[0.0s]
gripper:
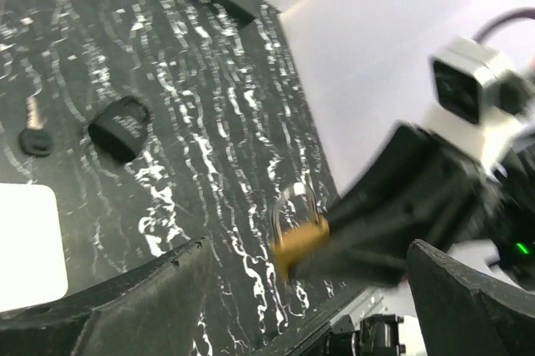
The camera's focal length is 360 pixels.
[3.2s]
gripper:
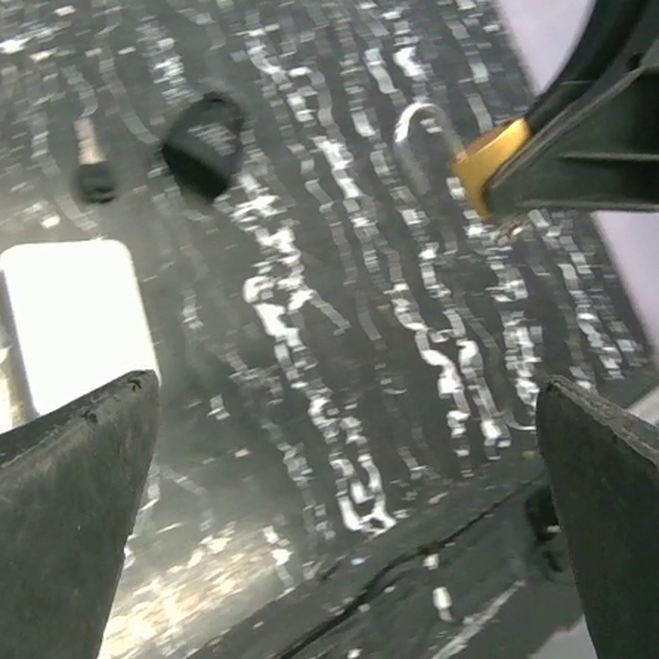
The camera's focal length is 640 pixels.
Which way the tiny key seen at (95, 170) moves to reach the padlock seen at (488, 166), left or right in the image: right.
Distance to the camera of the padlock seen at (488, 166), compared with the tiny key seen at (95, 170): closer.
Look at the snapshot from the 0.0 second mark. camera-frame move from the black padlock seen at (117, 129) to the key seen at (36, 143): 2.0 inches to the left, 0.9 inches down and 2.1 inches back
